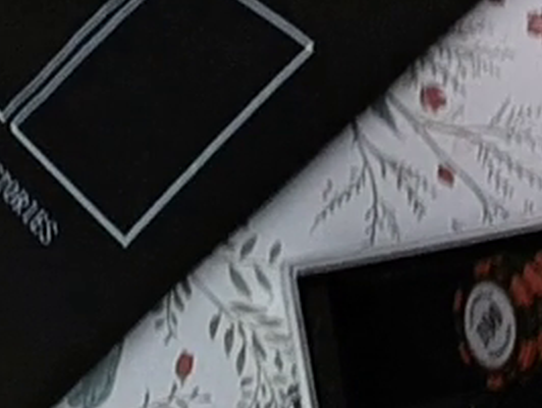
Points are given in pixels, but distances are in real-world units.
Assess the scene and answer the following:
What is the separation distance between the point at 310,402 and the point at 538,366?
0.226 ft

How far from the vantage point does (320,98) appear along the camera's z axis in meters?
0.242

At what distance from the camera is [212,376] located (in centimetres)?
23.3

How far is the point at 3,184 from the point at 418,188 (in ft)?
0.507

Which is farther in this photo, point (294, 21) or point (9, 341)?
point (294, 21)

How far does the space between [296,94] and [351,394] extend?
4.19 inches

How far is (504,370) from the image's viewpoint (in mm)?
200

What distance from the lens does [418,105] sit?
0.842ft

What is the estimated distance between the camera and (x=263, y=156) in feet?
0.777

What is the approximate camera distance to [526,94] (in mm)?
255

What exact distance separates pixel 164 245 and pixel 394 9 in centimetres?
12.2

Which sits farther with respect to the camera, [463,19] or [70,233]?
[463,19]

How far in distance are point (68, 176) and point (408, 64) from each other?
131 millimetres

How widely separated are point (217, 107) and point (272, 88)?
0.067ft

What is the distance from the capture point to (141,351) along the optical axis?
23.7cm

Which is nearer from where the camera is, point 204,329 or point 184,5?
point 204,329

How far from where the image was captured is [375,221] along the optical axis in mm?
245

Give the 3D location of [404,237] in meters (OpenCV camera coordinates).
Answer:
(0.047, 0.012, 0.242)

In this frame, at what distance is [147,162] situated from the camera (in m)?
0.243

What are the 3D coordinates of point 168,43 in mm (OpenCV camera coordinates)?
(-39, -61, 259)

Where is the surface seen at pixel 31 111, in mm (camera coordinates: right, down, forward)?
(-93, -37, 259)
